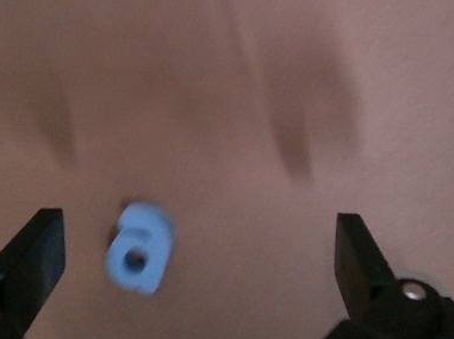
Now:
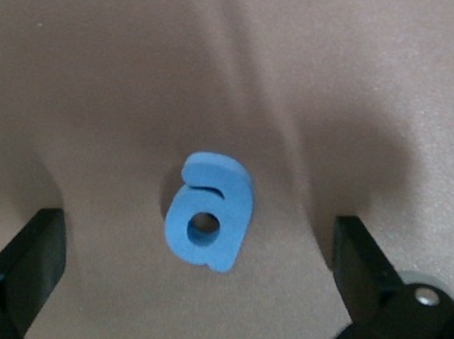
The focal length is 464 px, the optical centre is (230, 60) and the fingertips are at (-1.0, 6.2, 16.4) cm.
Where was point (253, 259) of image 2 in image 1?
[172, 284]
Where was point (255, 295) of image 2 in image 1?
[175, 312]
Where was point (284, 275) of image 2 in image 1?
[197, 297]
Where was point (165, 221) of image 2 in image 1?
[109, 254]
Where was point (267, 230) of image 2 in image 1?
[182, 261]
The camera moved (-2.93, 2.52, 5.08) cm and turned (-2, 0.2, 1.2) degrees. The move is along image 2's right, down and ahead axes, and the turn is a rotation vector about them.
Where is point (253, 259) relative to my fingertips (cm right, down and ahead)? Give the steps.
Match in image 1: (172, 284)
Lens distortion: small
Corrected for the turn = (172, 284) rotated by (2, -0.2, -1.2) degrees = (176, 266)
Shift in x = 176 - 253 = -77 px
Pixels from centre = 176 - 230 = -54 px
Depth = (focal length * move right - pixels from centre * move ahead) / shift = (464 * (-2.93) - (-54) * 5.08) / (-77) = (-1359.52 - (-274.32)) / (-77) = -1085.2 / (-77) = 14.1 cm
Right of the camera = (x - centre x) * depth / focal length = (253 - 230) * 14.1 / 464 = 0.7 cm
Down from the camera = (y - centre y) * depth / focal length = (259 - 60) * 14.1 / 464 = 6.0 cm
From the fingertips = (right, down, depth) - fingertips = (0.7, 6.0, 14.1) - (-1.0, 6.2, 16.4) = (1.7, -0.2, -2.3) cm
Between the fingers? yes
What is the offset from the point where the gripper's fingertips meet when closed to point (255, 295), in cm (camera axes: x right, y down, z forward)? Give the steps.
Match in image 1: (175, 312)
Lens distortion: small
Corrected for the turn = (175, 312) rotated by (2, -0.2, -1.2) degrees = (179, 293)
Shift in x = 179 - 255 = -76 px
Pixels from centre = 179 - 230 = -51 px
Depth = (focal length * move right - pixels from centre * move ahead) / shift = (464 * (-2.93) - (-51) * 5.08) / (-76) = (-1359.52 - (-259.08)) / (-76) = -1100.44 / (-76) = 14.5 cm
Right of the camera = (x - centre x) * depth / focal length = (255 - 230) * 14.5 / 464 = 0.8 cm
Down from the camera = (y - centre y) * depth / focal length = (295 - 60) * 14.5 / 464 = 7.3 cm
From the fingertips = (right, down, depth) - fingertips = (0.8, 7.3, 14.5) - (-1.0, 6.2, 16.4) = (1.8, 1.1, -1.9) cm
Between the fingers? maybe
